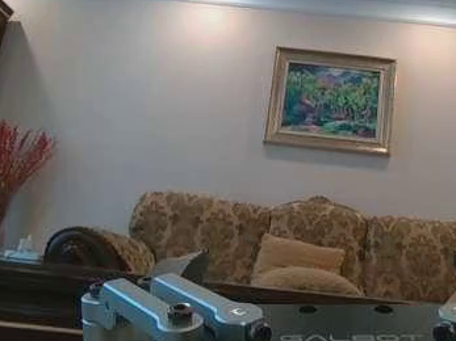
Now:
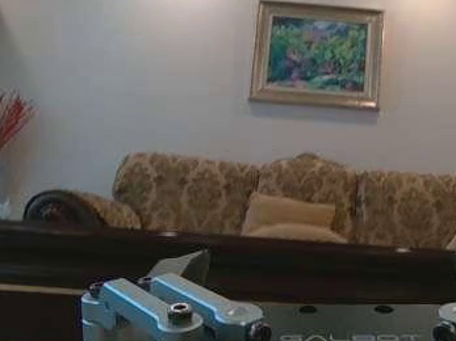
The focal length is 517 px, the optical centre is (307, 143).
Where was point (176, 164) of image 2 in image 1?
[192, 204]
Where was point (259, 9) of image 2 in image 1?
[276, 56]
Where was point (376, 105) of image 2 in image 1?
[387, 151]
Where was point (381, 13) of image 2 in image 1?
[393, 62]
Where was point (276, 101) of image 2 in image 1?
[290, 144]
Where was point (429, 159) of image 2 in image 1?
[437, 205]
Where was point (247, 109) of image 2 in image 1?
[262, 151]
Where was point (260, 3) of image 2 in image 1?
[278, 50]
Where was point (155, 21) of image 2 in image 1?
[177, 65]
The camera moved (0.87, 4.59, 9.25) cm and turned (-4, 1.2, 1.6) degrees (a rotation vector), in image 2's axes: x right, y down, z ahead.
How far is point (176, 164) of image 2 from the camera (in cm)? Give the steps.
Match in image 1: (192, 204)
Lens distortion: small
With the camera's turn undone = (192, 204) rotated by (4, -1.2, -1.6) degrees = (183, 171)
Parallax in x = 183 - 176 = 7 px, too small to triangulate
Depth by eye ≈ 275.4 cm
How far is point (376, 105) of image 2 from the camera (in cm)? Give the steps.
Match in image 1: (387, 151)
Lens distortion: small
With the camera's turn undone = (387, 151) rotated by (4, -1.2, -1.6) degrees = (376, 113)
Parallax in y = 113 - 105 = 8 px, too small to triangulate
Depth by eye ≈ 314.1 cm
